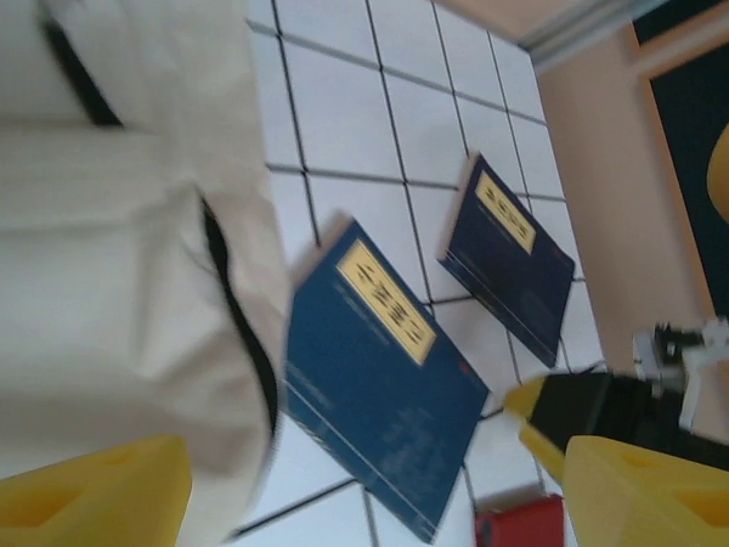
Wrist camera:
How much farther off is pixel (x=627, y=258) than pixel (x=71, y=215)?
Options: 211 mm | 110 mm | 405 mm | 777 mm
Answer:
405 mm
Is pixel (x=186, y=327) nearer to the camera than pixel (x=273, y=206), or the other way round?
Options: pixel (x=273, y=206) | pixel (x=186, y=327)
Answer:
pixel (x=186, y=327)
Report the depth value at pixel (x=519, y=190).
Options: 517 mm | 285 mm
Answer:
517 mm
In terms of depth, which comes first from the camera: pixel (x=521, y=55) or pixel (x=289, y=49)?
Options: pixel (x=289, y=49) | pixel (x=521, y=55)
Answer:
pixel (x=289, y=49)
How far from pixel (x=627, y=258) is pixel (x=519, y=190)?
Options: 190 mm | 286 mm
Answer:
190 mm
